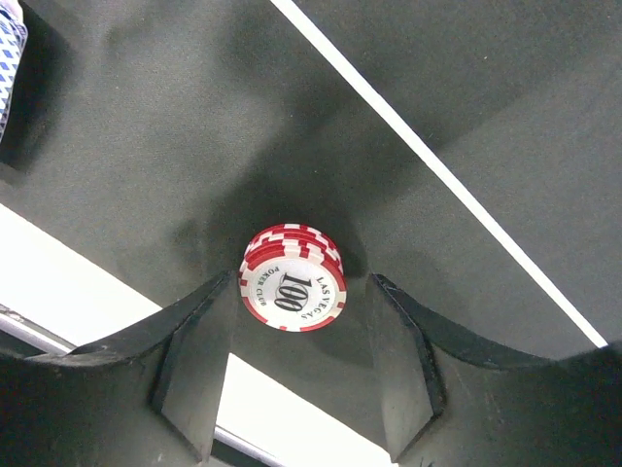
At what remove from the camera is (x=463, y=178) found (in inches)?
5.20

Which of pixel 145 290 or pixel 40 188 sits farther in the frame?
pixel 145 290

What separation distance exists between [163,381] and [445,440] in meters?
0.055

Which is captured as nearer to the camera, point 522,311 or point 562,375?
point 562,375

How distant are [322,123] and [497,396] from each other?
0.317 ft

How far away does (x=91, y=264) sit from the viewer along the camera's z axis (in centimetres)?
16.5

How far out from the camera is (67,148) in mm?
137

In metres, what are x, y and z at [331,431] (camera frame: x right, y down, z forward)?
(0.013, 0.116, 0.221)

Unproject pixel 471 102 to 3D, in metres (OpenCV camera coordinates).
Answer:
(0.051, -0.040, 0.118)

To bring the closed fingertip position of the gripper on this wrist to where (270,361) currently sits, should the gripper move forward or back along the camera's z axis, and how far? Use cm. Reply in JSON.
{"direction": "forward", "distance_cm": 4.2}

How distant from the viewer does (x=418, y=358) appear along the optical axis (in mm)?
83

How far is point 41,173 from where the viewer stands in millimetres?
143

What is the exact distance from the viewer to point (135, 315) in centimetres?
18.1

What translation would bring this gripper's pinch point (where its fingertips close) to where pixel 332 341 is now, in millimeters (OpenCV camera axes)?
(14, 33, 31)

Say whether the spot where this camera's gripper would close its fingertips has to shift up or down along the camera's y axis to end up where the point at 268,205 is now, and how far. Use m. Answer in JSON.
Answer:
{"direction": "up", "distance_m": 0.029}

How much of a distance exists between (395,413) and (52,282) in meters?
0.159

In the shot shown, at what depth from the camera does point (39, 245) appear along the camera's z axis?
162 millimetres

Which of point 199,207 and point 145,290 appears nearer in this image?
point 199,207

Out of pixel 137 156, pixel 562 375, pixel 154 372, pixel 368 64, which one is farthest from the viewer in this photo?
pixel 137 156

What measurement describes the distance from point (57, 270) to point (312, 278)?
11.8cm

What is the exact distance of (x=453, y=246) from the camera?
0.483ft

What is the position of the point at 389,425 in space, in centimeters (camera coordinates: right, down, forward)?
(2.4, 5.7, 11.2)

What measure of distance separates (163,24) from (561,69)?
11.8 centimetres

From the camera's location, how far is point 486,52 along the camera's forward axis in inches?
4.36

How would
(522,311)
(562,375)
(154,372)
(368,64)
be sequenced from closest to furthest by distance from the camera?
(562,375) < (154,372) < (368,64) < (522,311)

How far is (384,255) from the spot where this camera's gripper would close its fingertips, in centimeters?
3.4

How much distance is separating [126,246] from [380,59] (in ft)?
0.399
